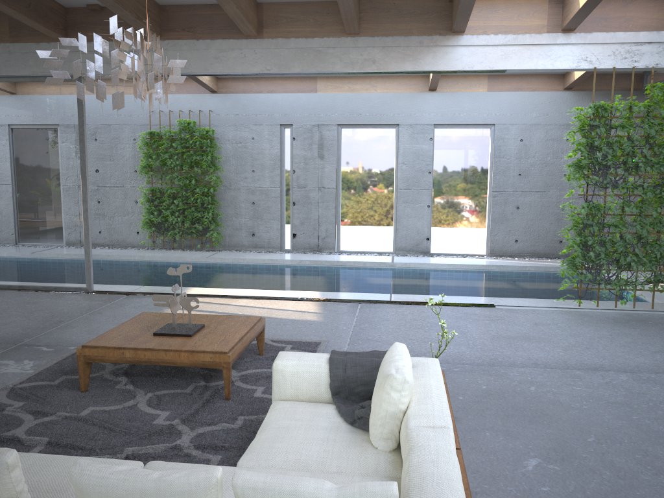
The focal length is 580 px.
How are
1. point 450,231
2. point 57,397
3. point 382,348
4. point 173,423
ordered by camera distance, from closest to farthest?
point 173,423, point 57,397, point 382,348, point 450,231

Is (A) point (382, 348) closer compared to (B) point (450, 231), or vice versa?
(A) point (382, 348)

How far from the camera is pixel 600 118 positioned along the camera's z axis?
635 cm

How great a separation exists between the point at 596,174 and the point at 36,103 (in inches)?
269

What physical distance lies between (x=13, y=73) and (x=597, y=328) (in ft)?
24.3

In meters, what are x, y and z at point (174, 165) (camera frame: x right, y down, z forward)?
(-3.12, -1.65, 11.42)

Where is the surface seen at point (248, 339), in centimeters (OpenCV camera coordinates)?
(-64, 69, 437)

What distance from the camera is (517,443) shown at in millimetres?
3388

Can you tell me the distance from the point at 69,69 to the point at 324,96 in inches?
197

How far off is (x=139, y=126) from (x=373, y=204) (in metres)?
4.88

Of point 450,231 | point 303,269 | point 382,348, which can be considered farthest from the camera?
point 450,231

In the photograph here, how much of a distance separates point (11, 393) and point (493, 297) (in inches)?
226

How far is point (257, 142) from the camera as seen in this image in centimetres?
1116

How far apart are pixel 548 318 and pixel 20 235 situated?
6649 millimetres

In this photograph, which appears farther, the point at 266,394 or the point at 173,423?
the point at 266,394

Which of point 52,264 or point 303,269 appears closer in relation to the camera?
point 52,264

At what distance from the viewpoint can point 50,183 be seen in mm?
7390

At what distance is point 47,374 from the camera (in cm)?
444

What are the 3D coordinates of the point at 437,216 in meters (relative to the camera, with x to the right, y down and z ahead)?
(2.02, -0.63, 11.02)

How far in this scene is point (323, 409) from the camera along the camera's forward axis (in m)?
3.09

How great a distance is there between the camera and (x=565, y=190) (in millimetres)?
10606

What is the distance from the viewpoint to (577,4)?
225 inches

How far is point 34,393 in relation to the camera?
4054 mm
